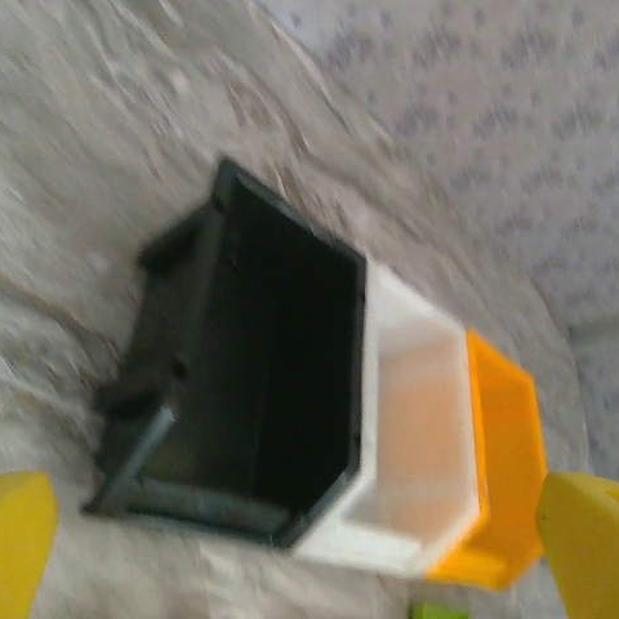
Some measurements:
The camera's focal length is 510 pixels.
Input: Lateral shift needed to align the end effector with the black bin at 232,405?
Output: From here, 3.9 centimeters left.
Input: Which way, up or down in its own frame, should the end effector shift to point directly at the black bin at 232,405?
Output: In the end effector's frame, the vertical direction toward the black bin at 232,405 is down.
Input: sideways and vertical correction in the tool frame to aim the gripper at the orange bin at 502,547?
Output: Move the gripper 17.4 centimeters right and 28.7 centimeters down.
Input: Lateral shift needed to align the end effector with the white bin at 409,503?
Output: From here, 8.3 centimeters right.
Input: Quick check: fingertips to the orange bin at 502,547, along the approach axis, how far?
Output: About 22.6 centimeters, forward only.
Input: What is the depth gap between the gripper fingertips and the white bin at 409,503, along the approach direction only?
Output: About 19.9 centimeters along the axis.
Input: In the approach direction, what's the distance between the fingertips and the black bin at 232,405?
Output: Something like 19.1 centimeters.
